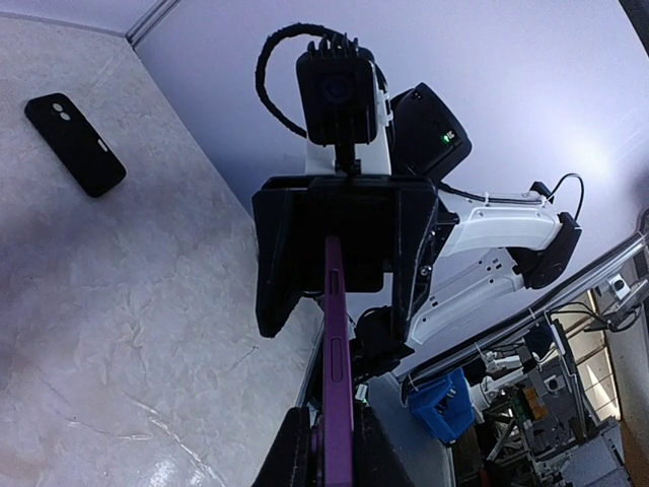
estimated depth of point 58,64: 36.7cm
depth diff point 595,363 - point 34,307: 343.3cm
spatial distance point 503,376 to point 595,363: 392.1cm
